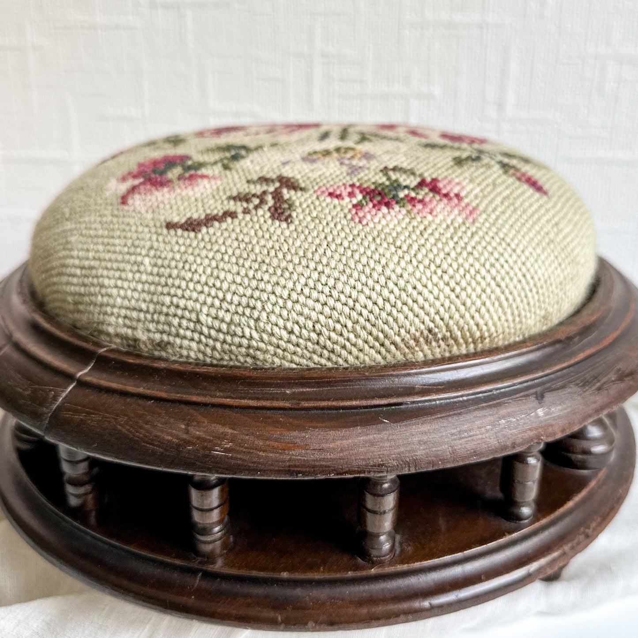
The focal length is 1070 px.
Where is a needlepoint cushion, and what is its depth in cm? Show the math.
Pixel: (315, 247)
Endpoints: (32, 251), (591, 243)
Span in the image = √((591 - 32)² + (251 - 243)²) = 559 px
True span ≈ 25.0 cm
Distance = focal length · true span / span in the image = 1070 · 25.0 / 559 = 47.9 cm
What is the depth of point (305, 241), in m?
0.464
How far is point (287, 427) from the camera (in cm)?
43.9
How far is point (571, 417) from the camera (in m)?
0.468
